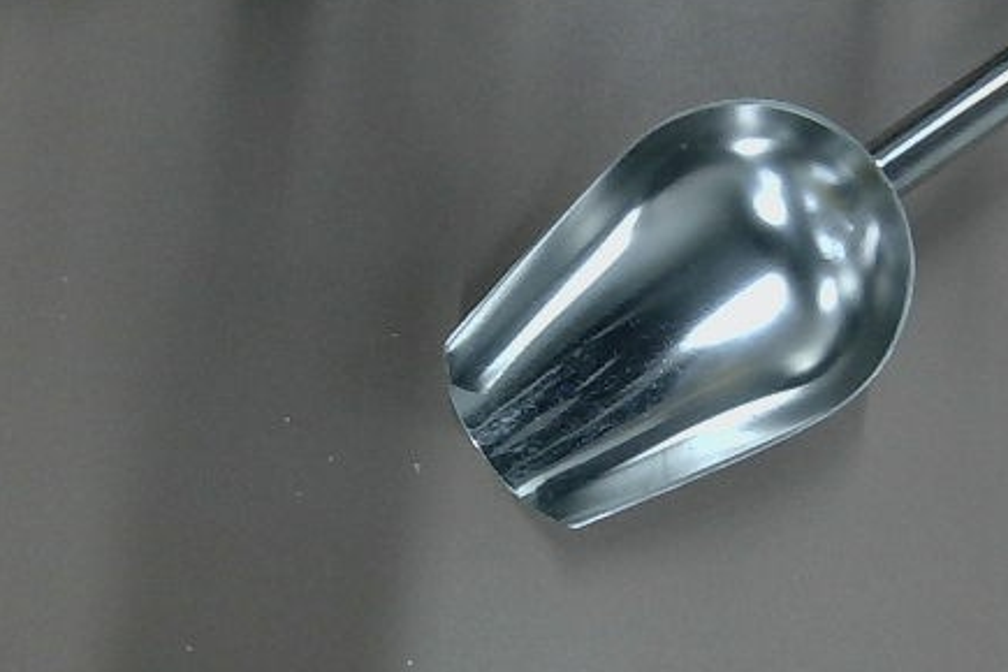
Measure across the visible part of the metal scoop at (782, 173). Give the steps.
True size ≈ 8.0 cm
Endpoints: (713, 105), (910, 301)
Size in pixels = sqrt((910 - 713)^2 + (301 - 105)^2) = 278 px
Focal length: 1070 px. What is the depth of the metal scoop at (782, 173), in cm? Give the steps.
Distance = focal length * true size / size in pixels = 1070 * 8.0 / 278 = 30.8 cm
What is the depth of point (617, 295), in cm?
32.5
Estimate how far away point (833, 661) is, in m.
0.352
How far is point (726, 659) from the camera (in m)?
0.351
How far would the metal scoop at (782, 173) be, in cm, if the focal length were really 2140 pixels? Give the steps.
Distance = focal length * true size / size in pixels = 2140 * 8.0 / 278 = 61.6 cm
